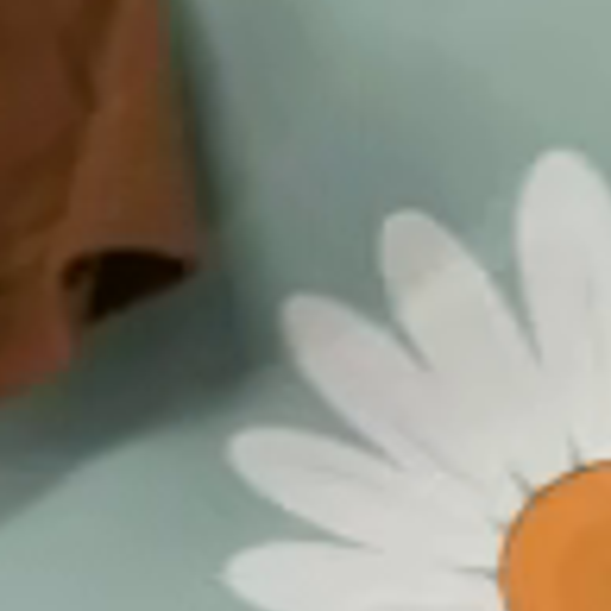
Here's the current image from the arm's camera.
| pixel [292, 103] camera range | 7.9 inches |
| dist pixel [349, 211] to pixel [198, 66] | 1.2 inches |
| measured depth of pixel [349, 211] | 7.9 inches |
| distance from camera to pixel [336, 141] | 7.9 inches |
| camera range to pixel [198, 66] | 8.0 inches |
